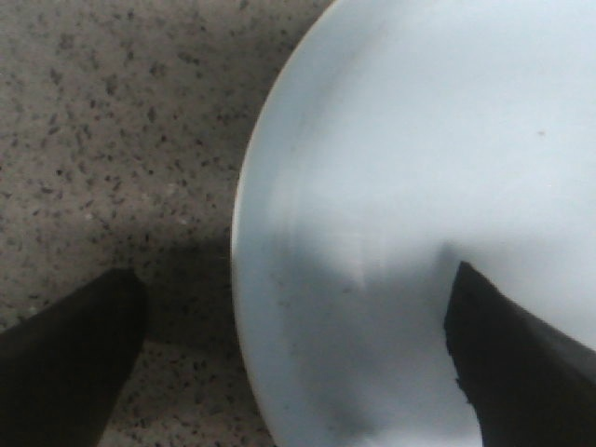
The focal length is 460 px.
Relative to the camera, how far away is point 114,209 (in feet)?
0.422

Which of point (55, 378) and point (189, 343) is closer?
point (55, 378)

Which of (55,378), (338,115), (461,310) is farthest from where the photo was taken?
(338,115)

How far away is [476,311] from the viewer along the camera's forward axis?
0.321 ft

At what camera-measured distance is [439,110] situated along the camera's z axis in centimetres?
13.3

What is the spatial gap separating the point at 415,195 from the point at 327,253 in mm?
31

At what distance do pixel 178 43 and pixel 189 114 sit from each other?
2.1 centimetres

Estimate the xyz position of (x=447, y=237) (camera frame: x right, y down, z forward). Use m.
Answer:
(0.043, 0.010, 0.132)

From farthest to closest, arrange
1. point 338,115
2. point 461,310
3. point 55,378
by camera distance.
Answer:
point 338,115 → point 461,310 → point 55,378

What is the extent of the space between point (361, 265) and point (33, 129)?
0.100 m

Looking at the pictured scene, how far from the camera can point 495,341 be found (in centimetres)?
8.9

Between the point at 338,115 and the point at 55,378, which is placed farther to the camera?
the point at 338,115

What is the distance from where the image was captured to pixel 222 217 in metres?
0.130

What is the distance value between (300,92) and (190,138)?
3.6 cm

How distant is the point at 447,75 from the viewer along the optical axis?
0.133m

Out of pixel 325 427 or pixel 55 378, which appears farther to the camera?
pixel 325 427

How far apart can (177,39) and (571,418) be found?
12.6cm

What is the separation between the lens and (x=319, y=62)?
116mm

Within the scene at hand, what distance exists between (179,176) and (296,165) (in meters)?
0.034

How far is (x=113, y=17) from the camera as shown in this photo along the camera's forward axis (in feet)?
0.431

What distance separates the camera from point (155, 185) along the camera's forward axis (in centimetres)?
12.9

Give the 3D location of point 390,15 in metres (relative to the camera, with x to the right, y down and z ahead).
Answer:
(0.024, -0.049, 0.121)

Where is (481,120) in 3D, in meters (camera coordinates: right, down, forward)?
(0.053, -0.024, 0.134)
